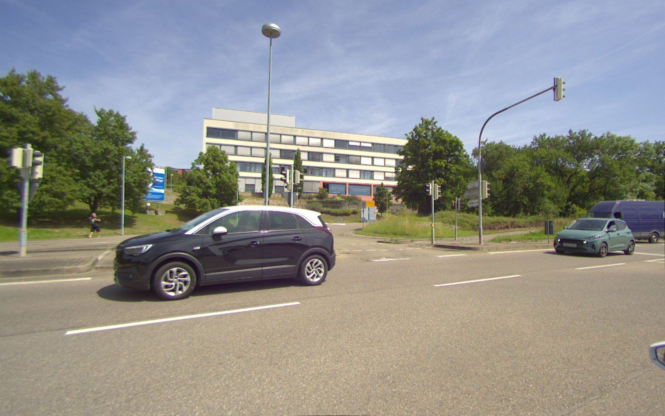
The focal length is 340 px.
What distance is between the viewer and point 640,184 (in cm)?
4309

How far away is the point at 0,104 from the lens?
25.7 m

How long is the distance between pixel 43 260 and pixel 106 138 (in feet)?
85.7

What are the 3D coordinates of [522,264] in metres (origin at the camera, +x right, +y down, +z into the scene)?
(5.47, 1.52, 9.98)

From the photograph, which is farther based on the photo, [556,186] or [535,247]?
[556,186]

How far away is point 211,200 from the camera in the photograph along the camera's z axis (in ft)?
146

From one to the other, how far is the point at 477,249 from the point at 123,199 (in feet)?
102

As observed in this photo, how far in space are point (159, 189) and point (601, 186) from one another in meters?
58.2

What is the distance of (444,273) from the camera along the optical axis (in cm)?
832

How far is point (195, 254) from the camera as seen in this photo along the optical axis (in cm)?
577

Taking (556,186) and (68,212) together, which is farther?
(556,186)

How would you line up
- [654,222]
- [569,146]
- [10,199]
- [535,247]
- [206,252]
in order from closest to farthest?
[206,252] → [535,247] → [654,222] → [10,199] → [569,146]

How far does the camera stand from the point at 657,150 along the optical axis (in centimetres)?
4914

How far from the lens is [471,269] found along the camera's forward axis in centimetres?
906

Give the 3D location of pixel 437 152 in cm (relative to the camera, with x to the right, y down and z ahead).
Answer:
(1286, -702, 4260)

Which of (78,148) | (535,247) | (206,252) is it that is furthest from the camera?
(78,148)

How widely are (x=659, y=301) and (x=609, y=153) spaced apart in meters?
50.0

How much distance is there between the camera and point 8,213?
30662 mm

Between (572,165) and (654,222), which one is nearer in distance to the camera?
(654,222)

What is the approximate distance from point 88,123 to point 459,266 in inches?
1391

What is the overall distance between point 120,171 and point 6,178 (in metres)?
7.32

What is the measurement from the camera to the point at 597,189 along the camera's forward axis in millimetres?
45376

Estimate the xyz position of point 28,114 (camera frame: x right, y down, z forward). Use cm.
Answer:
(-2444, -732, 2719)
